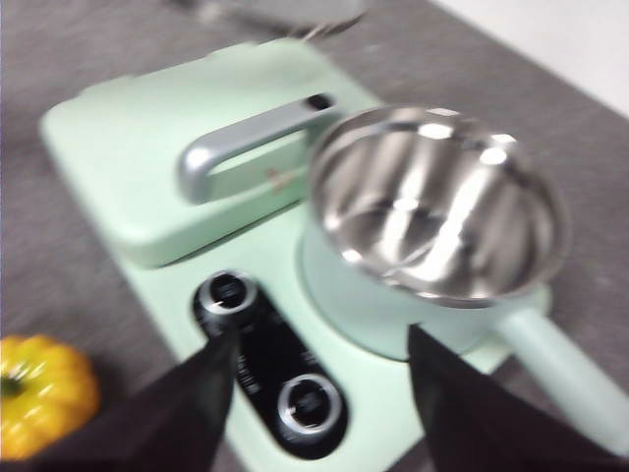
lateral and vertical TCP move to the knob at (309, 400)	0.8 cm left, 10.5 cm down
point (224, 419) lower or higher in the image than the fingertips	lower
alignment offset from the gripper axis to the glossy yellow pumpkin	15.8 cm left, 11.0 cm down
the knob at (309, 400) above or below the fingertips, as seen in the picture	below
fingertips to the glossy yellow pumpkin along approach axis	10.3 cm
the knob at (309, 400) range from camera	24.9 cm
